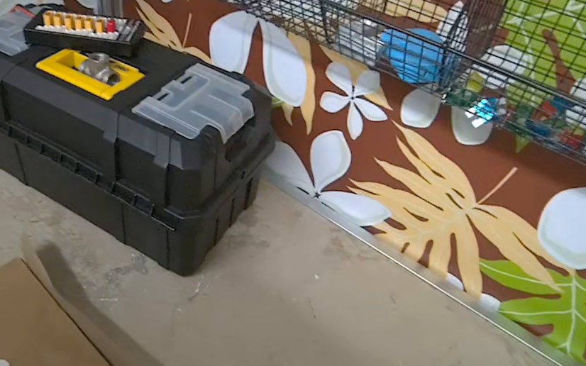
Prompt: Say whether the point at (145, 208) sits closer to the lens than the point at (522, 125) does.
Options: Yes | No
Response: No

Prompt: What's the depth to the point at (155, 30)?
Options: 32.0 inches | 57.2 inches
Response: 32.0 inches

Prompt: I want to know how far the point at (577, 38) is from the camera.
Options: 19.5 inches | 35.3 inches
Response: 19.5 inches

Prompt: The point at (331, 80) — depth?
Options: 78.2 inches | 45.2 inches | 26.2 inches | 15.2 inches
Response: 26.2 inches

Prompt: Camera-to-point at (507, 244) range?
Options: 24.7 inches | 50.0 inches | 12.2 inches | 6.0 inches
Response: 24.7 inches

